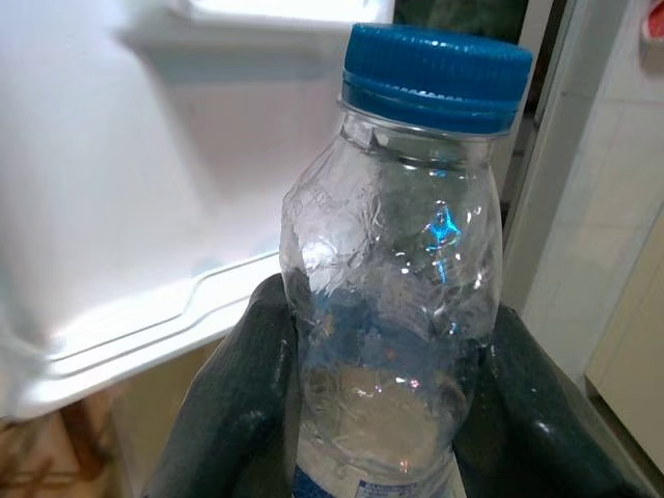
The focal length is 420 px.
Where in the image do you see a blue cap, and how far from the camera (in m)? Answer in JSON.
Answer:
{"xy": [437, 65], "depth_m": 0.058}

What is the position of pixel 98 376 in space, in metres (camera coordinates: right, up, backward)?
(-0.160, -0.085, -0.283)

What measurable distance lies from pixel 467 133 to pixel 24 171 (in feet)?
0.902

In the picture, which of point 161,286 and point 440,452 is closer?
point 440,452

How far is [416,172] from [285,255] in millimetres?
29

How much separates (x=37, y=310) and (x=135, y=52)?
17.7 centimetres

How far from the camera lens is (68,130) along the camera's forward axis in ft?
0.820

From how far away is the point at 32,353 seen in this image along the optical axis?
0.269 meters

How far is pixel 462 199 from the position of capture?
70 millimetres

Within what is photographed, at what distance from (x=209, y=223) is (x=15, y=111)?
0.440ft

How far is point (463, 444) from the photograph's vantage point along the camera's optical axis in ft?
0.245

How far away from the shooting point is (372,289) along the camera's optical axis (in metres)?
0.072

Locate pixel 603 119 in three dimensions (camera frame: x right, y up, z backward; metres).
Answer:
(0.518, 0.252, -0.810)

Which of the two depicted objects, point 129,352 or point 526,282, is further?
point 526,282

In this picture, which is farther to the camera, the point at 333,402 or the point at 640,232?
the point at 640,232

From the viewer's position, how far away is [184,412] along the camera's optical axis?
0.198 ft

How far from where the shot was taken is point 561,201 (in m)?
0.878

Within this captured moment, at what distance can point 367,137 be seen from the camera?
0.227 feet
